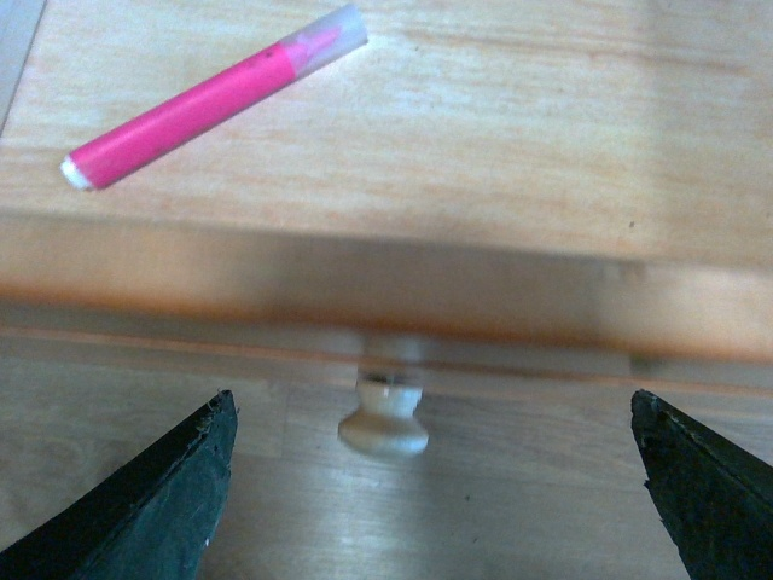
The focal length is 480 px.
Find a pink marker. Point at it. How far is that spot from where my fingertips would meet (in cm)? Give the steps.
Where the fingertips would meet: at (425, 403), depth ≈ 10.0 cm
Pink marker: at (211, 98), depth ≈ 17.9 cm
Ahead = object depth - fingertip depth = 17.9 - 10.0 = 7.9 cm
Right of the fingertips ≈ -7.3 cm
Down from the fingertips ≈ -9.6 cm
Distance = √(ahead² + right² + down²) = √(7.9² + (-7.3)² + (-9.6)²) = 14.4 cm
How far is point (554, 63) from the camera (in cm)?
19.6
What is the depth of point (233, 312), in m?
0.068
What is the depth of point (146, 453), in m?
0.079
